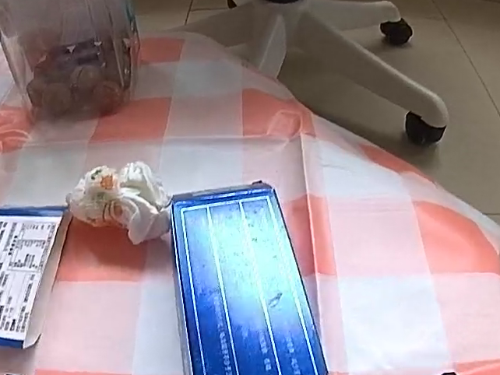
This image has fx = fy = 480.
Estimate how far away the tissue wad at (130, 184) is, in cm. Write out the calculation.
Real span ≈ 4.0 cm
Edge pixels: (113, 225), (140, 161)
Span in the image = √((140 - 113)² + (225 - 161)²) = 69 px
Depth = focal length × real span / span in the image = 480 × 4.0 / 69 = 27.8 cm
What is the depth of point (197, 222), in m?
0.24
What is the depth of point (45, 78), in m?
0.33
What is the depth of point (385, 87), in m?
0.65
